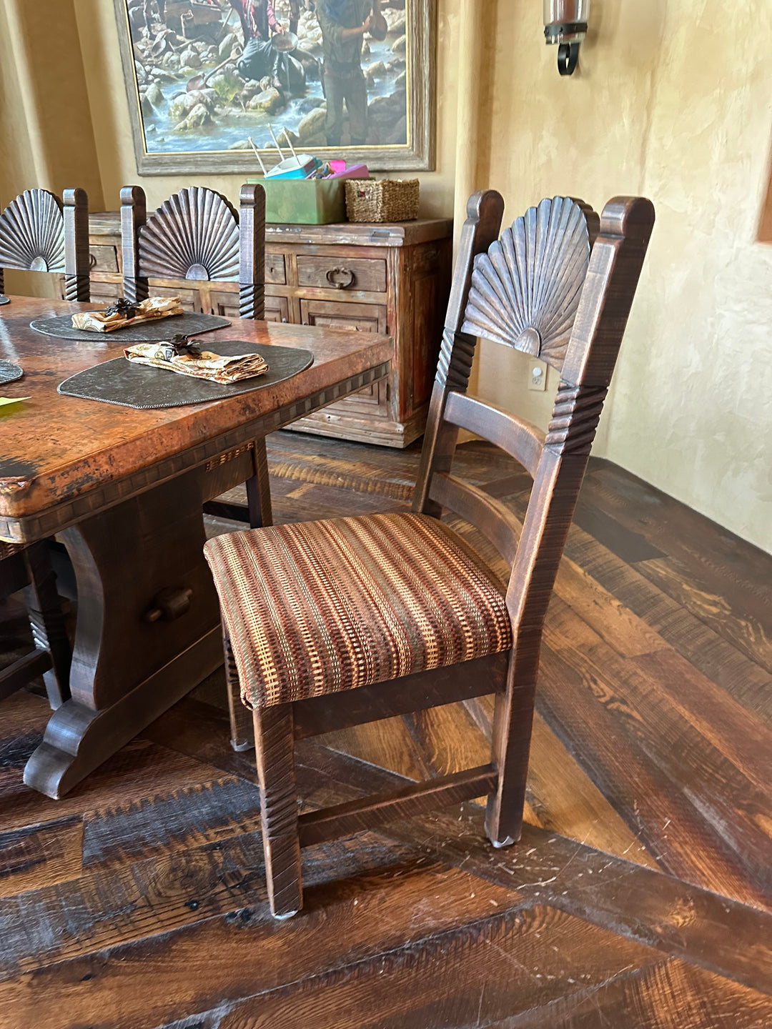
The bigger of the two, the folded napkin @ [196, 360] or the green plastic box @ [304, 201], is the green plastic box.
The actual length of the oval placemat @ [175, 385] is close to 0.44 metres.
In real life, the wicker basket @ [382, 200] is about 0.28 metres long.
